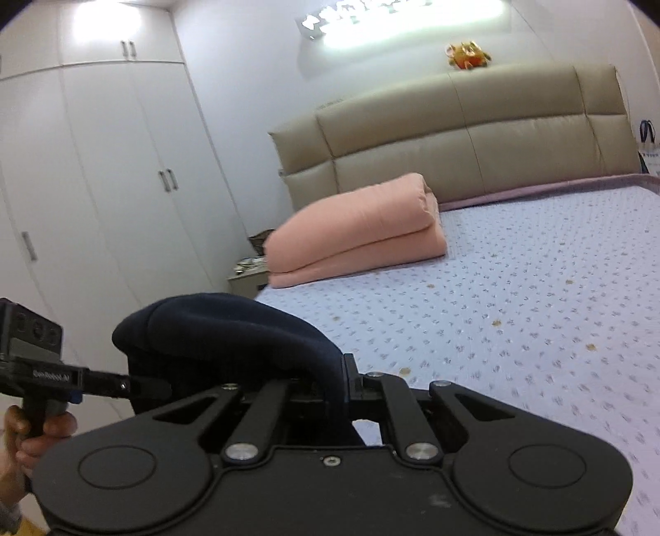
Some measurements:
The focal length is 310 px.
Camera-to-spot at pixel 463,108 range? 111.8 cm
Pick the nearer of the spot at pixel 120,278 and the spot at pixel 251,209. The spot at pixel 120,278
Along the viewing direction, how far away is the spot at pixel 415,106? 118.4 cm
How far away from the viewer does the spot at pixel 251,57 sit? 144.4 cm
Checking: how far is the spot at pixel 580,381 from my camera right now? 32.5 cm
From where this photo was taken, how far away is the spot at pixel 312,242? 101.2 cm
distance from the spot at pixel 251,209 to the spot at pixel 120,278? 101.5 cm
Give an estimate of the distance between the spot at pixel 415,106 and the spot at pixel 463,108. 22.6 cm
